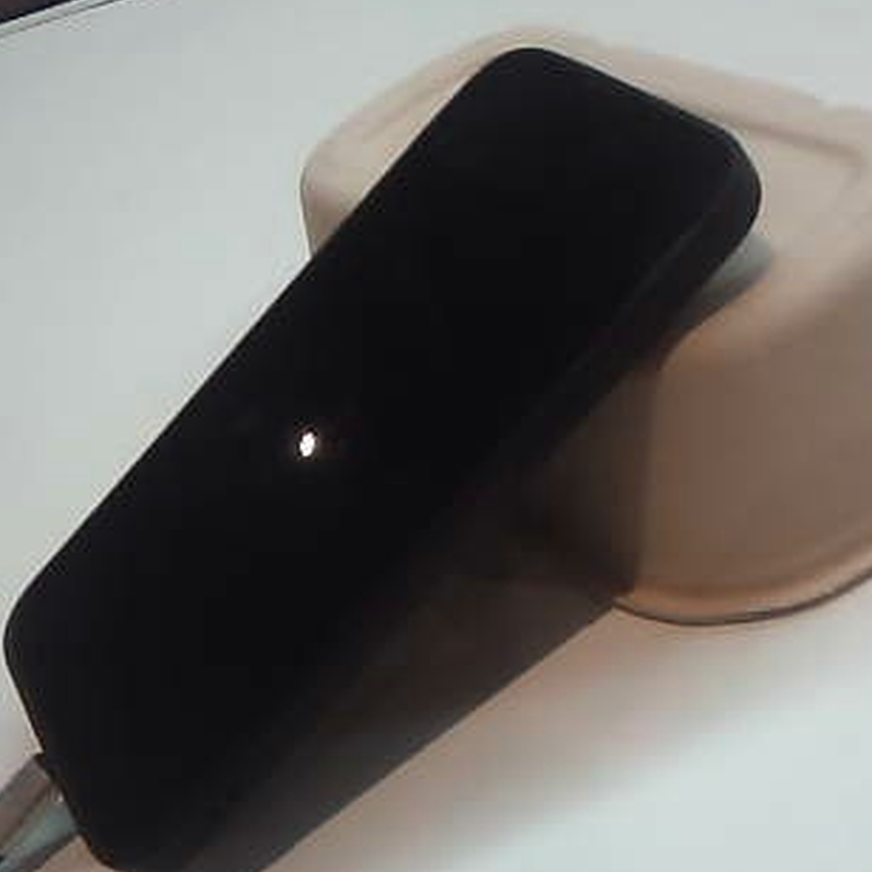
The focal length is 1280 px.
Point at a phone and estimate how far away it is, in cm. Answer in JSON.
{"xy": [191, 641], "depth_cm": 23.3}
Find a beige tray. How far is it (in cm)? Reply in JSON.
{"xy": [859, 380], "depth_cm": 22.6}
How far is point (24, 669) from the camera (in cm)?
25.6
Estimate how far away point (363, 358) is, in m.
0.241
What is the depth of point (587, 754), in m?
0.228
